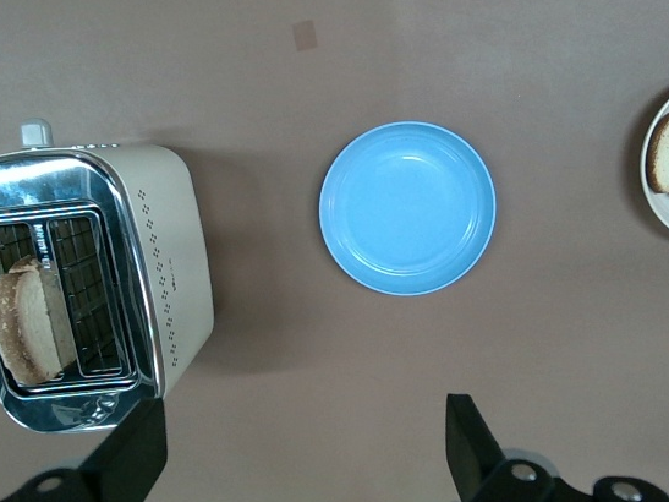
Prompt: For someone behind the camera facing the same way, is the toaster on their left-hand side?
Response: yes

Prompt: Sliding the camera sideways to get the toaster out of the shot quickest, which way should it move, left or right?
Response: right

